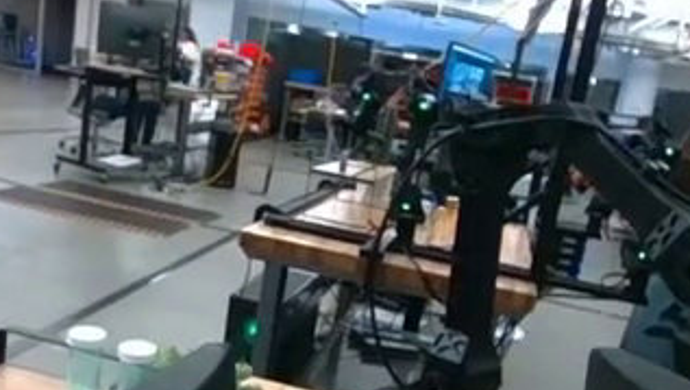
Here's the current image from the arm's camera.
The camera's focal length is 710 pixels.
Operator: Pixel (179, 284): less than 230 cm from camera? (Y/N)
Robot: N.
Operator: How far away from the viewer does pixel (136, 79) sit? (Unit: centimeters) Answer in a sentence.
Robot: The depth of pixel (136, 79) is 549 cm.
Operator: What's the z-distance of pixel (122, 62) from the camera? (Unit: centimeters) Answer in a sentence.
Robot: From the viewpoint of this photo, pixel (122, 62) is 553 cm away.
